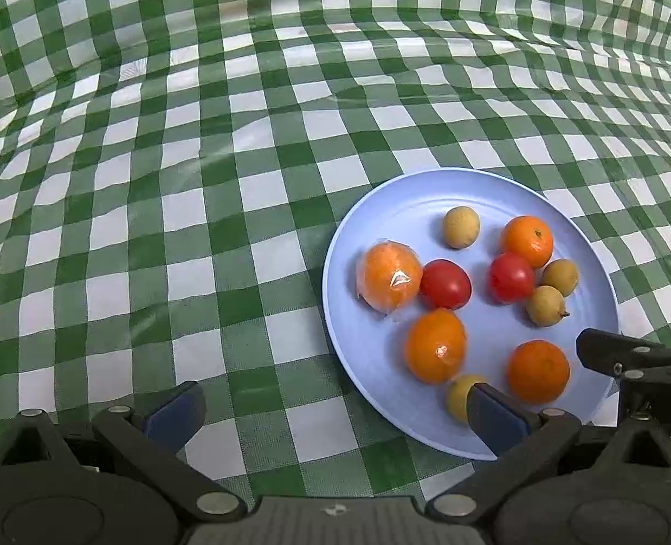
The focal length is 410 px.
### Estimate the camera's range to the glossy green-and-white checked plastic cloth at (242, 155). Measure in cm. Roughly is fine.
Estimated at 30 centimetres.

### How much distance separates the camera from the plastic-wrapped orange fruit at (389, 277)? Measure in cm. Roughly is fine.
Close to 22 centimetres.

### How much distance separates the camera from point (221, 436)? Measure in cm. Roughly is fine.
It's 20 centimetres away.

### Estimate the true distance between the plastic-wrapped orange fruit at (389, 277) and the glossy green-and-white checked plastic cloth at (242, 155). Measure in cm. Roughly is fine.
Around 16 centimetres.

### how far is point (221, 436) from point (179, 212) in real life
Measure in cm. Roughly is fine.
16 centimetres

### Please estimate how far point (660, 251) lies from point (304, 352). Measure in cm. Roughly is fine.
Around 32 centimetres.

